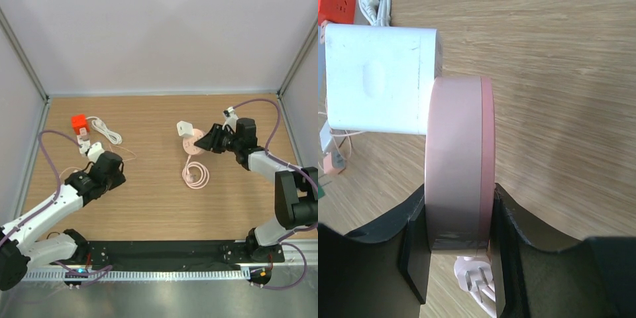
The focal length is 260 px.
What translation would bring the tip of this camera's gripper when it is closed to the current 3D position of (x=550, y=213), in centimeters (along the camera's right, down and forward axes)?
(7.3, 3.0, 8.2)

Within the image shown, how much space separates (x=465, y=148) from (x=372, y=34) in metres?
0.076

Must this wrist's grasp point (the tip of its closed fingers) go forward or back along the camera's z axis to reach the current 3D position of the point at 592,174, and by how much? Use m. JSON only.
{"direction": "forward", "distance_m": 0.062}

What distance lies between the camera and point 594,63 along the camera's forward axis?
0.712ft

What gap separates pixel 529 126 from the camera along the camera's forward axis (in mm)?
251

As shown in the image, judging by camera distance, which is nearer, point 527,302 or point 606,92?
point 527,302

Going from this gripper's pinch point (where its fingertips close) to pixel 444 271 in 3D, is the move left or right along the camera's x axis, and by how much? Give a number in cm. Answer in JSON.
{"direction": "left", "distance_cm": 3.0}

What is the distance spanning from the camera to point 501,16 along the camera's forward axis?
285mm

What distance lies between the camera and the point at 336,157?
0.507 metres

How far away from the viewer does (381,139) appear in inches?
16.87

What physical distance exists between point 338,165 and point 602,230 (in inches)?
18.92

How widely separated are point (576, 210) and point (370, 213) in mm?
345

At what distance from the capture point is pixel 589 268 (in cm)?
4.1

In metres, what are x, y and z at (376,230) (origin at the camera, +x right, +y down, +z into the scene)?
(-0.030, 0.021, 0.076)

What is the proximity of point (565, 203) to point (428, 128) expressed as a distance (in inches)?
6.27

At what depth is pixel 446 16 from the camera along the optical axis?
34.6cm

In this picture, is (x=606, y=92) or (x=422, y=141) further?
(x=422, y=141)

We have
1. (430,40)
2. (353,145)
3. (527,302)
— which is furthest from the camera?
(353,145)

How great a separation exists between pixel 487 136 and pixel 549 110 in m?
0.152

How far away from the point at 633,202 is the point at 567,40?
0.148 m

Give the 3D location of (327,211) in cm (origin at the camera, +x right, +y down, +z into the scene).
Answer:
(-33.1, 11.5, 55.8)

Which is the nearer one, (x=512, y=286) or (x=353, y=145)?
(x=512, y=286)

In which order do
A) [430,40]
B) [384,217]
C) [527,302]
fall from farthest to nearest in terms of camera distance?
[430,40], [384,217], [527,302]

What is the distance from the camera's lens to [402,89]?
12.7 centimetres

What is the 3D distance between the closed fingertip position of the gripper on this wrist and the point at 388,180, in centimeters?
28.8

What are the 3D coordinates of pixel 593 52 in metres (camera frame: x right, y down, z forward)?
(0.097, -0.089, 0.218)

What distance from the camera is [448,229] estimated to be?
11.0 cm
